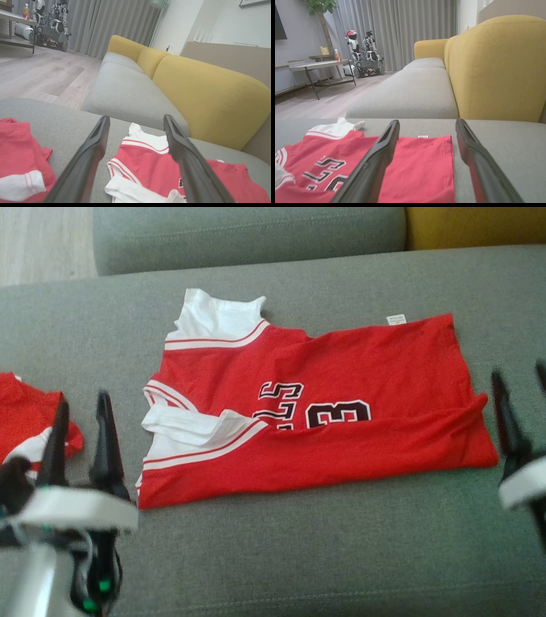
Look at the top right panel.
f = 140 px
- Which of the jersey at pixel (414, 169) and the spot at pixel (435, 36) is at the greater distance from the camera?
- The spot at pixel (435, 36).
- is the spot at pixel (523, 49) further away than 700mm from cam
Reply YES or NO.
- NO.
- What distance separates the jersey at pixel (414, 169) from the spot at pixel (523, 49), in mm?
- Around 489mm.
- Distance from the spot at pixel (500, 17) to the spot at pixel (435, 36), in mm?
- Around 3246mm.
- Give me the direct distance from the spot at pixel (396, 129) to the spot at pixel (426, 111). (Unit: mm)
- Around 526mm.
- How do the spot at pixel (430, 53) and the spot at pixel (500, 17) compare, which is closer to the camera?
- The spot at pixel (500, 17).
